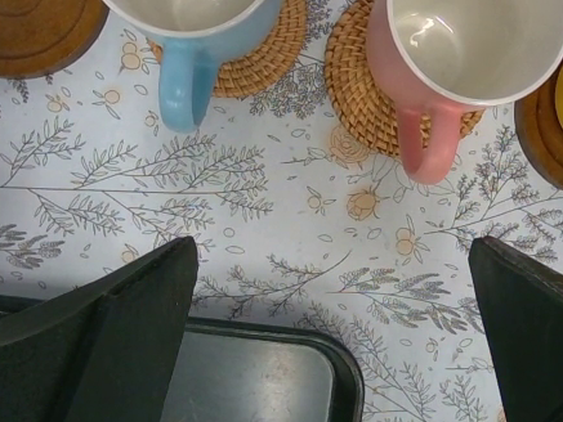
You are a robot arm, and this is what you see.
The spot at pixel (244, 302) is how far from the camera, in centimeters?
I'd say 31.8cm.

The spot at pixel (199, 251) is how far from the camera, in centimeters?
I'd say 31.6cm.

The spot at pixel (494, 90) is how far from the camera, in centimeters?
I'd say 22.8cm.

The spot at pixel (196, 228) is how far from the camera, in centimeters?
I'd say 31.5cm.

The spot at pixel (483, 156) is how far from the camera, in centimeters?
I'd say 31.0cm.

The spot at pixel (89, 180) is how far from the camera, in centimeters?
I'd say 31.3cm.

